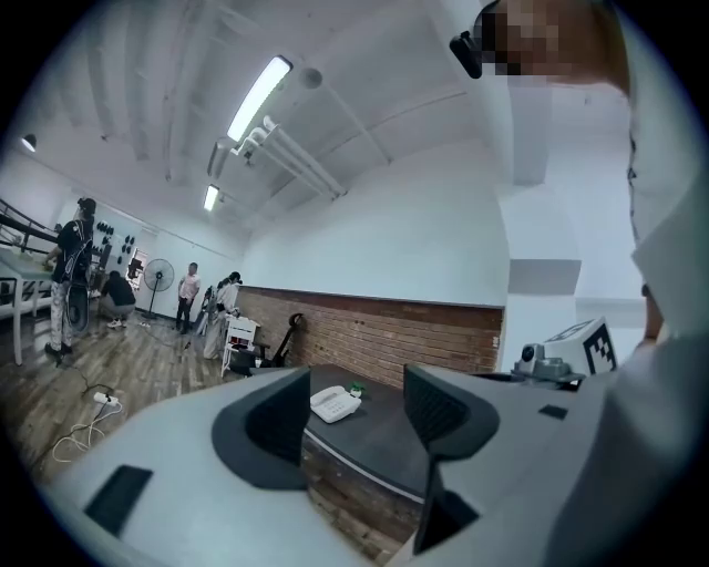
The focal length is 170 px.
<question>Is it the case that the point at [471, 228] lies farther from the camera than the telephone at [335, 404]?</question>
<answer>Yes.</answer>
<question>Guess how far the point at [434, 303] is from the lens.</question>
<answer>115 cm.</answer>
<question>For this image, determine the depth of the point at [260, 362].</question>
<answer>164 cm.</answer>
<question>Any idea how far the point at [260, 362] is from the telephone at [335, 404]?</question>
<answer>142 cm.</answer>
<question>Which is the more distant of the point at [398, 336] and the point at [346, 315]?</question>
<answer>The point at [346, 315].</answer>
<question>Tell me how far it is between the point at [330, 130] and the point at [471, 228].</question>
<answer>183 cm.</answer>
